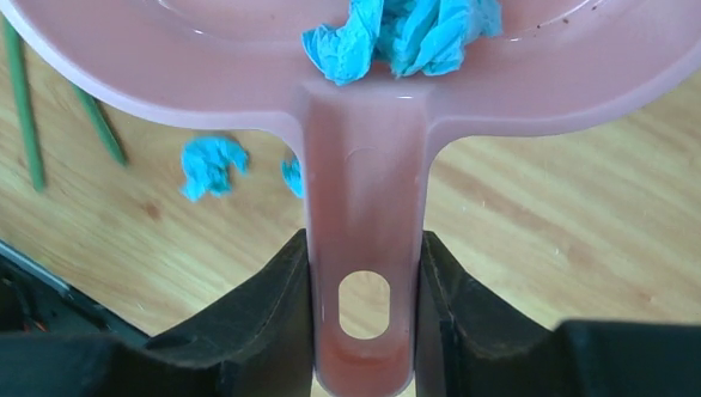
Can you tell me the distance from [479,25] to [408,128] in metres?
0.028

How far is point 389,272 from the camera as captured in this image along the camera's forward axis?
4.52 inches

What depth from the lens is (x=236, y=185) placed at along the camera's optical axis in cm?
39.7

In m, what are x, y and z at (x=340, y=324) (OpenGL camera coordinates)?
(-0.002, -0.030, -0.122)

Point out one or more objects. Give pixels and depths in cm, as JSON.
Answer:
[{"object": "pink dustpan", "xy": [160, 36], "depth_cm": 10.9}]

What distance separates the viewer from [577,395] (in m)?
0.037

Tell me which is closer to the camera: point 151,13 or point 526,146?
point 151,13

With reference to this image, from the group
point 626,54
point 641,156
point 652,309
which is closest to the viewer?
point 626,54

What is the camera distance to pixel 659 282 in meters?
0.333

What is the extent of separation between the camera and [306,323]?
0.375 ft

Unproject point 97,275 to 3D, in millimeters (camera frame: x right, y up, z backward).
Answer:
(-224, -68, -463)

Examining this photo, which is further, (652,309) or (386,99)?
(652,309)

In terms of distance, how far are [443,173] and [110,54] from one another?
274 mm

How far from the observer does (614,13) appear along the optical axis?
102 millimetres

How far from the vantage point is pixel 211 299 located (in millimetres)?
437

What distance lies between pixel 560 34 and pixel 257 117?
0.066m

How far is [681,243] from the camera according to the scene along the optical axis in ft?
1.057

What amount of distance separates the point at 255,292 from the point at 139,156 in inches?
13.92
